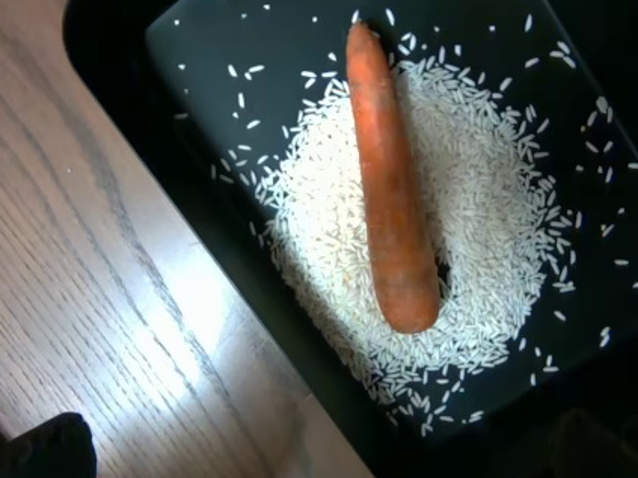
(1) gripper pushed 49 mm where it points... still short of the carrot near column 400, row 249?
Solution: yes
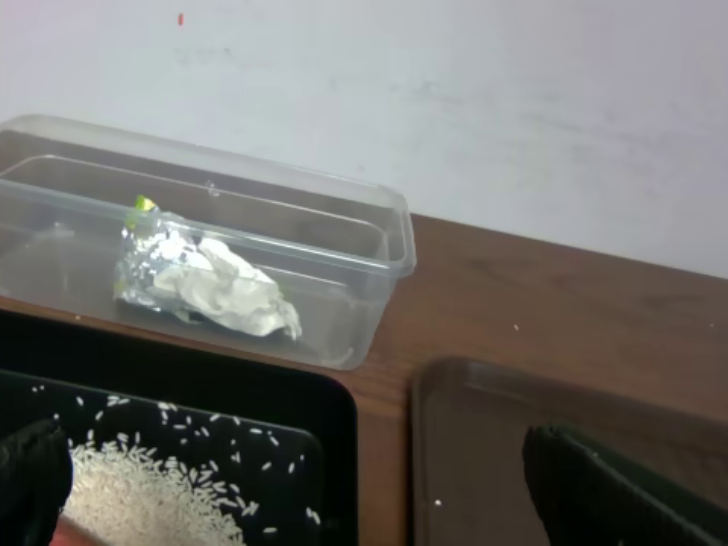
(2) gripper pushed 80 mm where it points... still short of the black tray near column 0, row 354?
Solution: yes
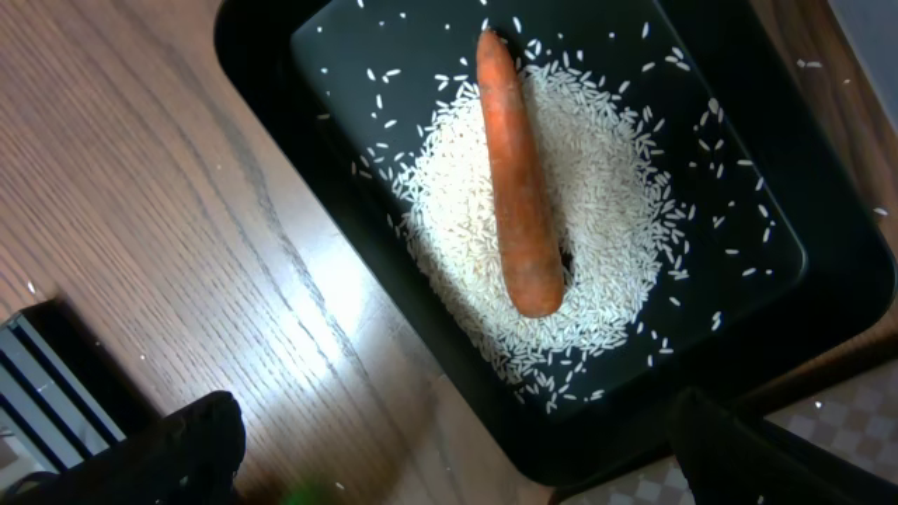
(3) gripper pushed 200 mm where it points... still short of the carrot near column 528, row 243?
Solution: no
